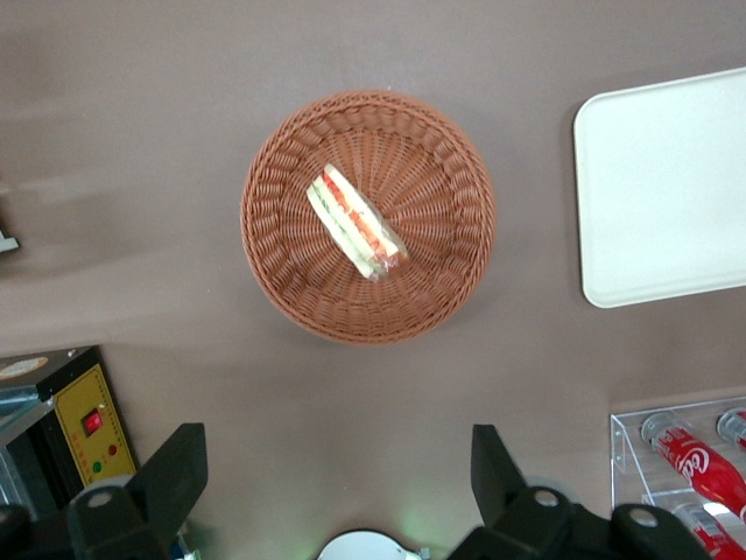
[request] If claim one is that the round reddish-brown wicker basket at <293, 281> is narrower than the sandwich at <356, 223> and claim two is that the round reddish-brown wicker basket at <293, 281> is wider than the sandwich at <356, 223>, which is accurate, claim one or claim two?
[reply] claim two
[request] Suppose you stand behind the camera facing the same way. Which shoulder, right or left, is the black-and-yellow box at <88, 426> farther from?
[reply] right
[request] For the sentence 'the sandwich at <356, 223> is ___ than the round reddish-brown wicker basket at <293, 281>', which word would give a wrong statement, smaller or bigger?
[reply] bigger
